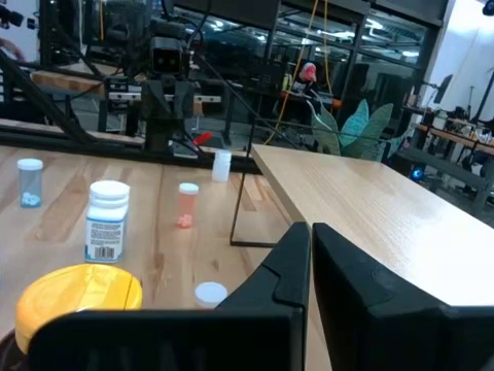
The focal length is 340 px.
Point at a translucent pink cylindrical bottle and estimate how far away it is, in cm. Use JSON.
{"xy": [187, 187], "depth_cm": 47.6}
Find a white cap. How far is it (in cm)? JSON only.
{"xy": [27, 164], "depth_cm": 43.4}
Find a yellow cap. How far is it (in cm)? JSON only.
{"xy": [79, 288], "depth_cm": 14.4}
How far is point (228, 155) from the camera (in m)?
0.70
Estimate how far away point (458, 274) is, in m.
0.21
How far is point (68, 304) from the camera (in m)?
0.14
